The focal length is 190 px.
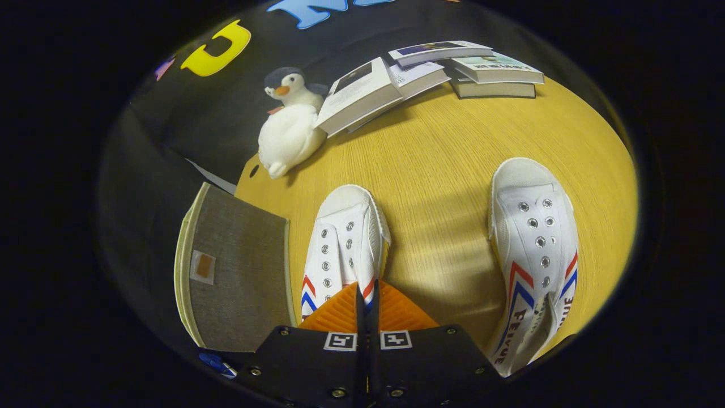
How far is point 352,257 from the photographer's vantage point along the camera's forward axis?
147 mm

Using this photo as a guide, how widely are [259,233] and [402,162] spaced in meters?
0.243

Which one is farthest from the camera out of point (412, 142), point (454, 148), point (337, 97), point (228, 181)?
point (228, 181)

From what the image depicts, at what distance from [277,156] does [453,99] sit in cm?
36.3

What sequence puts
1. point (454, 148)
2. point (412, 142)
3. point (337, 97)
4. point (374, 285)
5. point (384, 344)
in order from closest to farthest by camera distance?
point (384, 344) < point (374, 285) < point (454, 148) < point (412, 142) < point (337, 97)

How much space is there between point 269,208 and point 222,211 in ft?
0.695

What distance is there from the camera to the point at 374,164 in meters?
0.278

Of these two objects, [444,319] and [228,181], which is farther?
[228,181]

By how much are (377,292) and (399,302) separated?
0.018 metres

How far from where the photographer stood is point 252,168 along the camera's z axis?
0.603 m

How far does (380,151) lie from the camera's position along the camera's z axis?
11.14 inches

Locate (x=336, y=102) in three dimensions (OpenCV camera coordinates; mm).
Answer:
(-60, -241, 298)

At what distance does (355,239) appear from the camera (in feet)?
0.496

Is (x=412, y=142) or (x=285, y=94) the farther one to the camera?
(x=285, y=94)

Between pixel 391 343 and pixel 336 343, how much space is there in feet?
0.080

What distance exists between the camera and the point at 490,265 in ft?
0.481

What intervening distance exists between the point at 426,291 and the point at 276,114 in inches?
17.47

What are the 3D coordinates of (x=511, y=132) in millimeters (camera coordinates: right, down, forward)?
(203, -127, 179)

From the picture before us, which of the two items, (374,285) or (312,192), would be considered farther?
(312,192)

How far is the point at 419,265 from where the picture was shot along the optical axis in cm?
18.6

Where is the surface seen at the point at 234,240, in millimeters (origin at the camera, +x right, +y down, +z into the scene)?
(-177, 45, 200)

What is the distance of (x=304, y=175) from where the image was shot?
0.366 metres

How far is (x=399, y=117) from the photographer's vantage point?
297mm
